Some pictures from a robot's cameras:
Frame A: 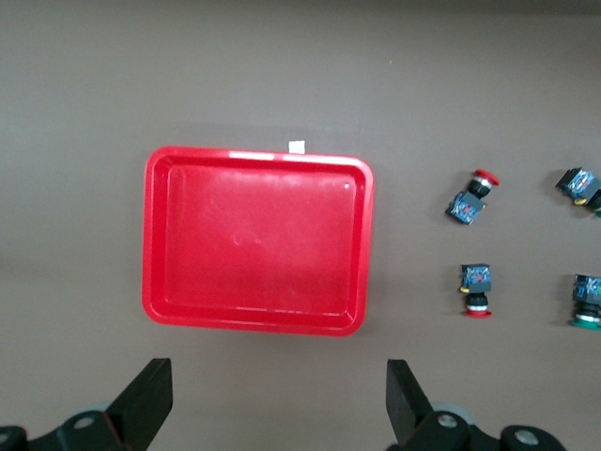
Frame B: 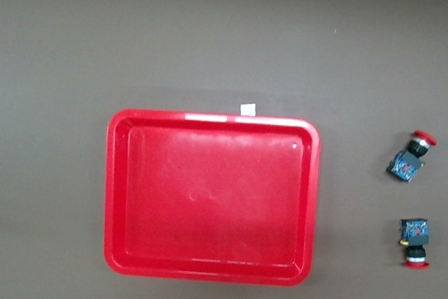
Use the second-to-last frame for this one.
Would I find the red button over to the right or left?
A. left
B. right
B. right
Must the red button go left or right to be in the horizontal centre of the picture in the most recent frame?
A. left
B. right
A. left
